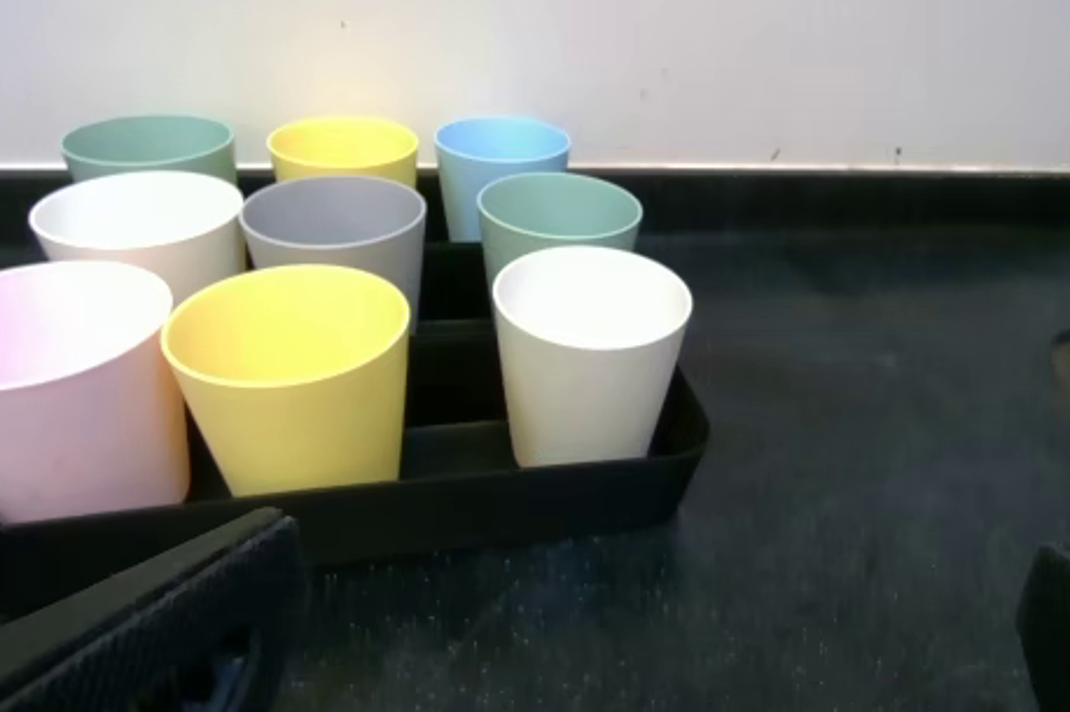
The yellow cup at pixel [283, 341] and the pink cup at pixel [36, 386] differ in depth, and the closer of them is the pink cup.
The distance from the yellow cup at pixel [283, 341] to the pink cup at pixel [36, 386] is 3 in.
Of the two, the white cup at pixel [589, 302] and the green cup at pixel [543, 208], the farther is the green cup.
